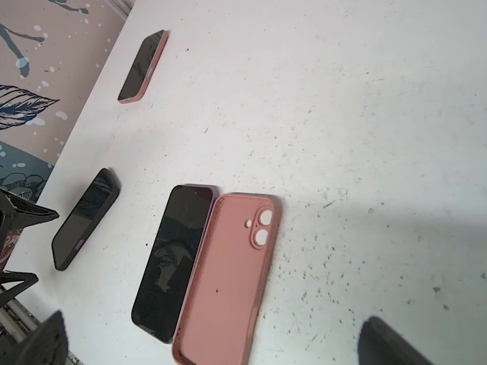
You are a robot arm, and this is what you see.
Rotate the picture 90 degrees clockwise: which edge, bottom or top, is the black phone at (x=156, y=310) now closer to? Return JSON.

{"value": "top"}

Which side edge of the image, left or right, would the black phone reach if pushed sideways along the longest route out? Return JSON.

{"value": "right"}

